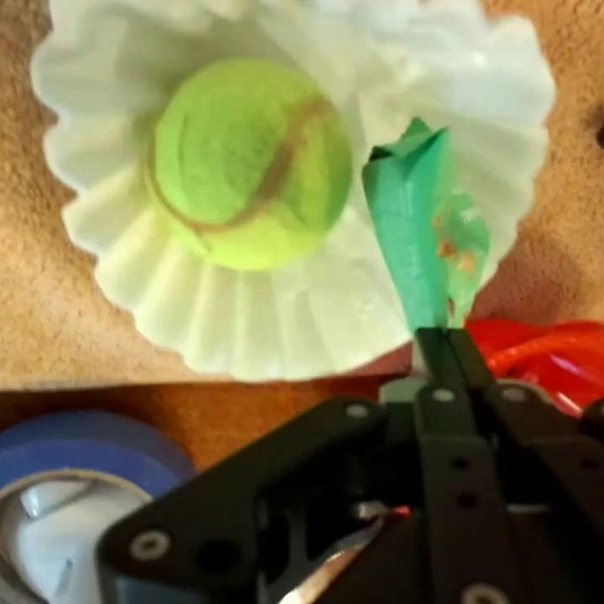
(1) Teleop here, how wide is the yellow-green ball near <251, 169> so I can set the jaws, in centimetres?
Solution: ~5.6 centimetres.
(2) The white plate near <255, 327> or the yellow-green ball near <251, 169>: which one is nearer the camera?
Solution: The yellow-green ball.
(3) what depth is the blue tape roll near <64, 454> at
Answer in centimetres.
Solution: ~23.8 centimetres.
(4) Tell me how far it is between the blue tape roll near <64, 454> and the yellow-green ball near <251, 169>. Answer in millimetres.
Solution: ~144 millimetres.
